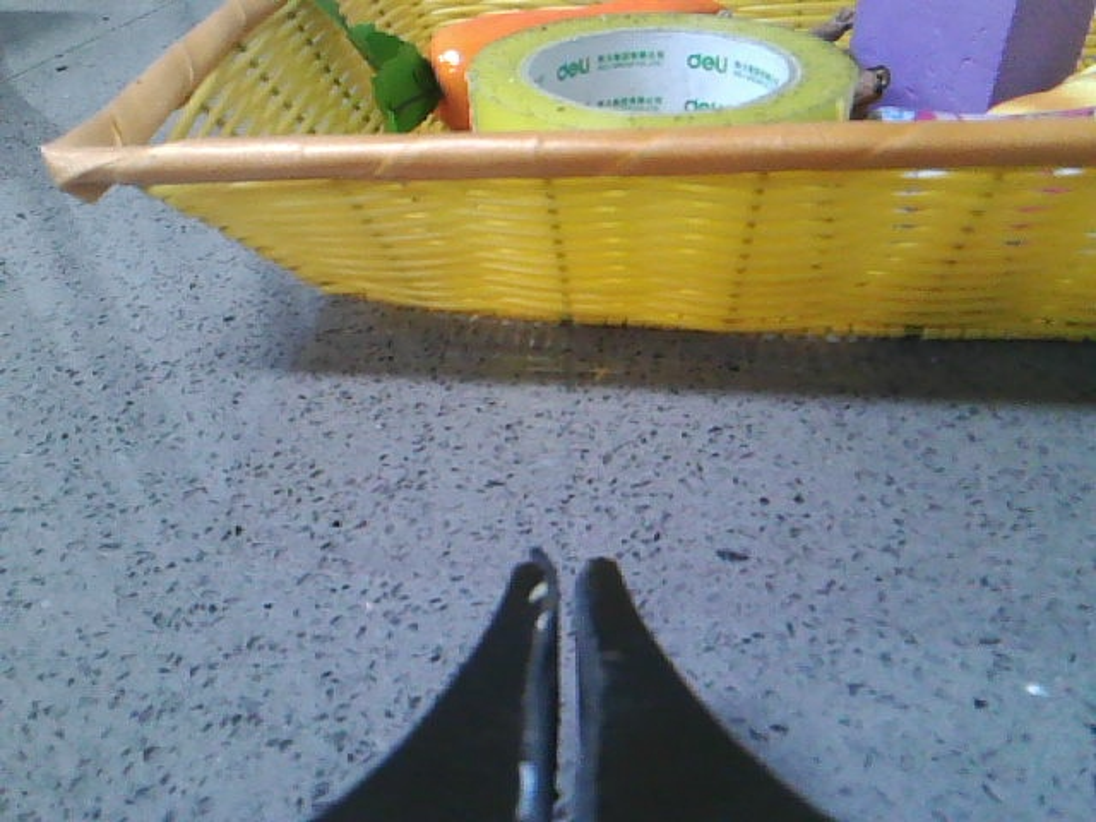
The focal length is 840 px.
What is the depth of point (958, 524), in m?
0.178
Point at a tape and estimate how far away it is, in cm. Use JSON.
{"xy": [622, 69], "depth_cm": 28.3}
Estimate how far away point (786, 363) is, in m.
0.224
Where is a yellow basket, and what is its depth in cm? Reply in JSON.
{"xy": [934, 230], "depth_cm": 18.1}
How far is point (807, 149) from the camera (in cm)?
16.5
